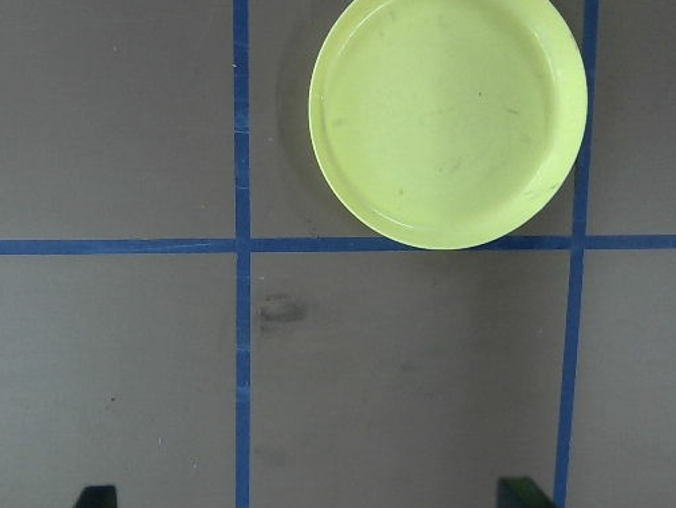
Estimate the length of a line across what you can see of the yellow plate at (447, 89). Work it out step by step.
Real span ~ 18.3 cm
Edge pixels: (309, 104), (585, 104)
Apparent span = 585 - 309 = 276 px
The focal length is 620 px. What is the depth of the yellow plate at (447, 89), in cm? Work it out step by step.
Distance = focal length * real span / apparent span = 620 * 18.3 / 276 = 41.1 cm
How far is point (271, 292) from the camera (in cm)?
43.5
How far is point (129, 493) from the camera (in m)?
0.450
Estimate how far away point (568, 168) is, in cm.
41.3
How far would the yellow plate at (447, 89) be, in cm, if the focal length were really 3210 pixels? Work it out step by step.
Distance = focal length * real span / apparent span = 3210 * 18.3 / 276 = 212.8 cm
